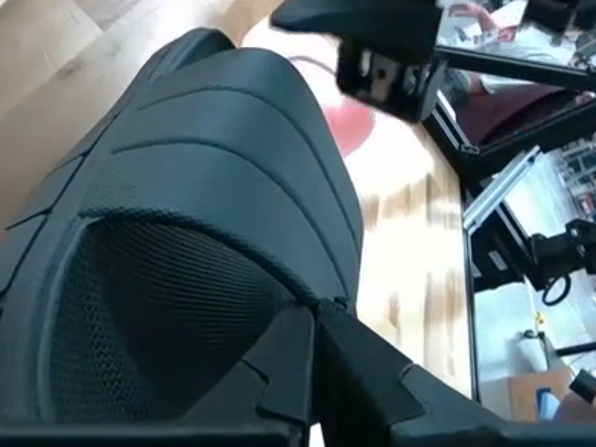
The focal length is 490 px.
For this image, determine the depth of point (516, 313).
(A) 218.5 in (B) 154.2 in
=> B
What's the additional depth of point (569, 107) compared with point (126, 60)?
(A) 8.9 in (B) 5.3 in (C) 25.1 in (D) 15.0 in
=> D
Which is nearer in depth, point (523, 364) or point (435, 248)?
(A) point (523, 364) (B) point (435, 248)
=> B
